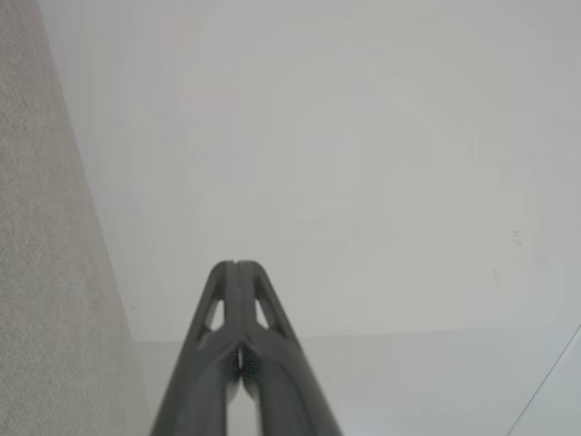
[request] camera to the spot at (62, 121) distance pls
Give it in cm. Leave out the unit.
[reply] 33.1
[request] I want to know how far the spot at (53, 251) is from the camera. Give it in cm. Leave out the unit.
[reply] 29.4
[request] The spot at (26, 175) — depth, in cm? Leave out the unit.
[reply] 25.8
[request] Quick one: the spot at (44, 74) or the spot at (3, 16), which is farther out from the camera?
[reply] spot at (44, 74)
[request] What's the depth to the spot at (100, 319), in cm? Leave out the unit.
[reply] 40.1
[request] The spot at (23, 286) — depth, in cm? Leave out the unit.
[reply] 24.6
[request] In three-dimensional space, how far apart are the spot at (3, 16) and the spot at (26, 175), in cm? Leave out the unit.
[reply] 10.2
